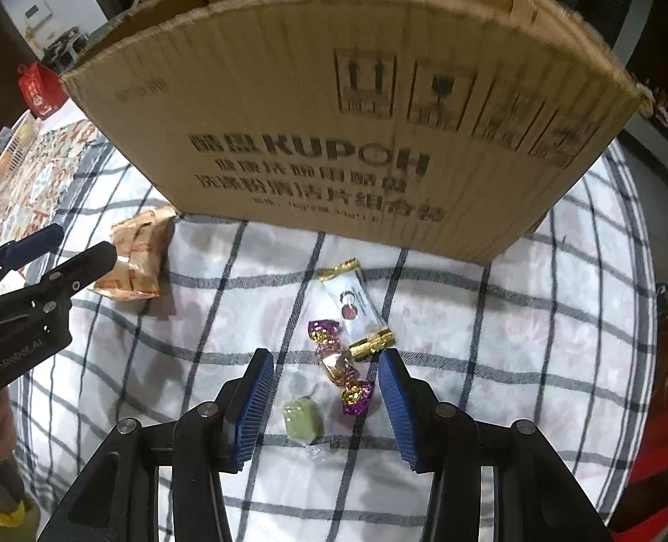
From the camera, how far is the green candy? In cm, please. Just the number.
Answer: 14.6
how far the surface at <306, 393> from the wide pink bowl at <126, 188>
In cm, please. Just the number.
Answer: not in frame
